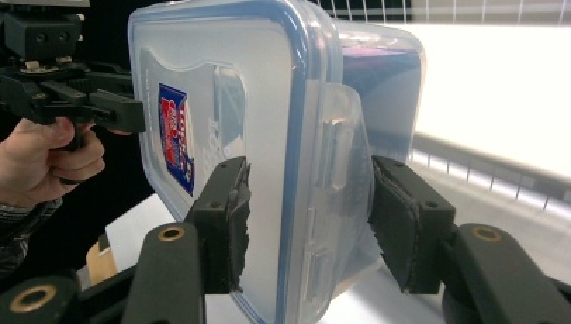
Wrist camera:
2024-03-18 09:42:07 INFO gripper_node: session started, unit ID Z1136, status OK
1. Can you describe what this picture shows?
A clear plastic container with a clip-on lid and a red and blue label is held between dark gripper jaws, with a person's hand and another black gripper at the left and a white wire rack behind.
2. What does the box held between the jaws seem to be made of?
It seems to be made of clear, slightly cloudy plastic.
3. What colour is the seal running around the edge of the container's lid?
The seal around the lid's edge is blue.
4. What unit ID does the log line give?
Z1136
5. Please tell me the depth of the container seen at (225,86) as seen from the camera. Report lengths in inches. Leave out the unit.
4.8
